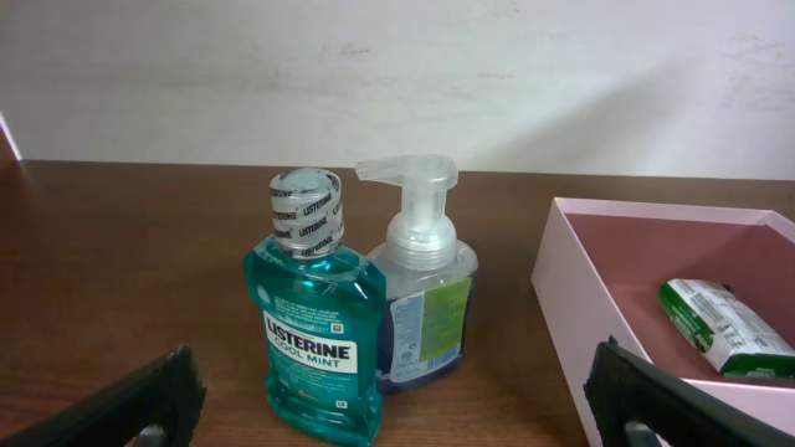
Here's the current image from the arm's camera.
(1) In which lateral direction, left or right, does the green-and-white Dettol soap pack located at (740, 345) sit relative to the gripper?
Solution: Pretty sure it's right.
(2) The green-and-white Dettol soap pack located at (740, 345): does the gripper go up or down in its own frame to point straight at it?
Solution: Go down.
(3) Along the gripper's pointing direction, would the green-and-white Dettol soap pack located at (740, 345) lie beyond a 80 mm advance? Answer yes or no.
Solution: yes
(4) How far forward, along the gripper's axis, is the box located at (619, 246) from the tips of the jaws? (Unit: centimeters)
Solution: Roughly 25.1 cm.
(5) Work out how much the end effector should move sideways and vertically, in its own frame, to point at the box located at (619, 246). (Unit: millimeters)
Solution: The in-plane displacement from the gripper axis to the box located at (619, 246) amounts to 202 mm to the right and 108 mm down.
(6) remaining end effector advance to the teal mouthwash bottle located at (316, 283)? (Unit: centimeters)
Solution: 8.4 cm or so.
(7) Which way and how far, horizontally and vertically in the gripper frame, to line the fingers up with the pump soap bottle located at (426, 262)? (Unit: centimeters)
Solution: Move the gripper 1.7 cm to the right and 4.9 cm down.
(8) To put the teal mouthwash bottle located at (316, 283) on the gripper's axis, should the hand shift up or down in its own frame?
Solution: It's down in the gripper's frame.
